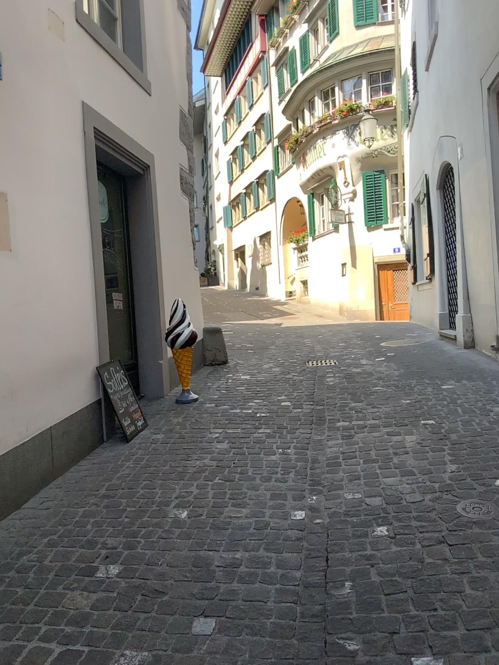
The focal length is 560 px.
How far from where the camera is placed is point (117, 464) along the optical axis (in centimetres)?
358

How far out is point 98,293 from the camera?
4184 mm

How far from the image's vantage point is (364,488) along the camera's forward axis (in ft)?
9.83

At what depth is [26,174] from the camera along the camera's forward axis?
10.9 ft

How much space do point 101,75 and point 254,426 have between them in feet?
10.1

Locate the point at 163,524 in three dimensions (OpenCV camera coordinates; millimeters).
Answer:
(-429, 960, 2742)

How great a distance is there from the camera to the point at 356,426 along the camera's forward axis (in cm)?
404

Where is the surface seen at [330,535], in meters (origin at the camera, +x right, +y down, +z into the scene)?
(0.37, 0.94, 2.55)

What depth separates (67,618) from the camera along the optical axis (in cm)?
210

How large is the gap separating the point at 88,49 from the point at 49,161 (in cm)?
123

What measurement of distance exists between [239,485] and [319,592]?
1.05 meters

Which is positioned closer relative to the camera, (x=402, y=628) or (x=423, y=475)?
(x=402, y=628)

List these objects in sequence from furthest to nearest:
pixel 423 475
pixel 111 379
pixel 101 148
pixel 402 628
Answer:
pixel 101 148 → pixel 111 379 → pixel 423 475 → pixel 402 628

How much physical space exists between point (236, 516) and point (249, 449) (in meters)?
0.96

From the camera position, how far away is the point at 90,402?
3965 millimetres

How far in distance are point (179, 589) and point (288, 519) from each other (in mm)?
695

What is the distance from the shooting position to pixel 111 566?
2.41 meters

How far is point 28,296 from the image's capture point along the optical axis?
10.9 ft

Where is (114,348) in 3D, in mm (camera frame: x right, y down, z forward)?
(-1115, 144, 4543)

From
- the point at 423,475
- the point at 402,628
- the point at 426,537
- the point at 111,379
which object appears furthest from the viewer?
the point at 111,379

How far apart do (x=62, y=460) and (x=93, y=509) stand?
687 mm

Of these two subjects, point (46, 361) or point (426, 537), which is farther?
point (46, 361)

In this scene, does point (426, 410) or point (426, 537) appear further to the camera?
point (426, 410)
